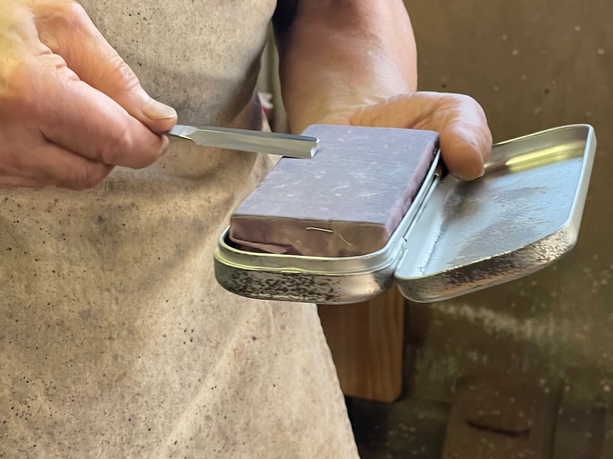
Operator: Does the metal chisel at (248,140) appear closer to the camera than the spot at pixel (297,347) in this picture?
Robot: yes
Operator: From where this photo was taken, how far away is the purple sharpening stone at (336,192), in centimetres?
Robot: Around 57.0 cm.
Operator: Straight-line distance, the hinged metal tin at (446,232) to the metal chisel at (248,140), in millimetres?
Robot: Somewhere around 116 mm.
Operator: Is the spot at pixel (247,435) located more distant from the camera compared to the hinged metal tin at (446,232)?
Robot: yes
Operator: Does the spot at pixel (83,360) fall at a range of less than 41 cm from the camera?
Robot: no
